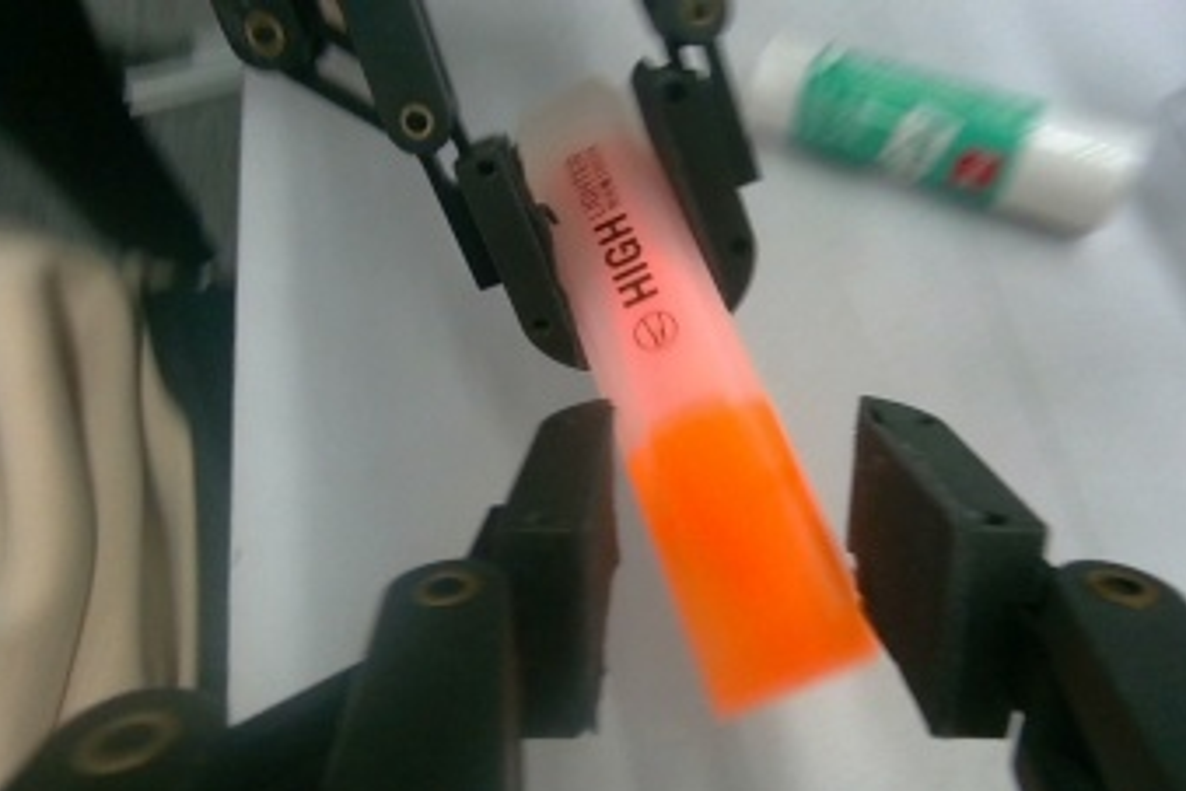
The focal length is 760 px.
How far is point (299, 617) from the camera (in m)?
0.18
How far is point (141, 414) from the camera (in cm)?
23.7
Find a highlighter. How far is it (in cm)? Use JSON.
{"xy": [757, 575], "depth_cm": 10.6}
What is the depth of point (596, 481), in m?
0.08
